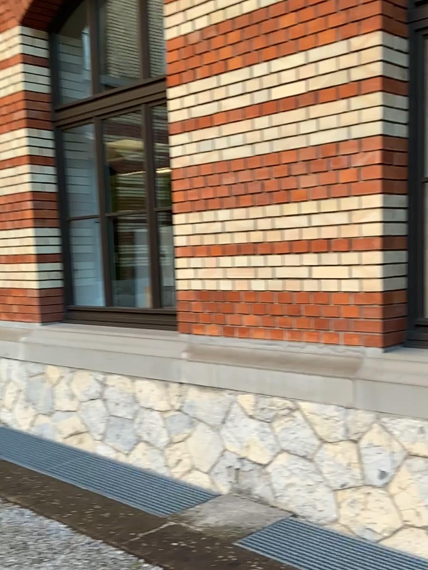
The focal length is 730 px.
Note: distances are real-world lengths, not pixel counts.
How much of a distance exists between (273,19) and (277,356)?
1.86 m

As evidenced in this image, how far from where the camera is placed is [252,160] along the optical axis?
13.9 feet

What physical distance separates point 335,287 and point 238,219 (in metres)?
0.79

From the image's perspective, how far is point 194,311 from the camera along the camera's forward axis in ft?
15.3

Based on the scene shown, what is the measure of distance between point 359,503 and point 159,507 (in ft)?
3.87

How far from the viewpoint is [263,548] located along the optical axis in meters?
3.53

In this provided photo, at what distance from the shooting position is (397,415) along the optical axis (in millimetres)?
3510

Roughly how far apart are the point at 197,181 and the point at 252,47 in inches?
33.6

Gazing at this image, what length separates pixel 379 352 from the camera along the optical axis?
3.64 metres

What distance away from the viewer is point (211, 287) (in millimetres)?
4541

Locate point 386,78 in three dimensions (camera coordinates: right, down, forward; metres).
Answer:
(0.86, -1.03, 3.67)

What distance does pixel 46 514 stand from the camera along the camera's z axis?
4156 mm

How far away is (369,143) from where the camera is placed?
3.69m

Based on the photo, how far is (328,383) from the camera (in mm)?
3838

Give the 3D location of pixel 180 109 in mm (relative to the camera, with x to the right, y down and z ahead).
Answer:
(-208, -1100, 4648)

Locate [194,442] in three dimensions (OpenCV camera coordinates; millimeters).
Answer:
(-125, 999, 4569)
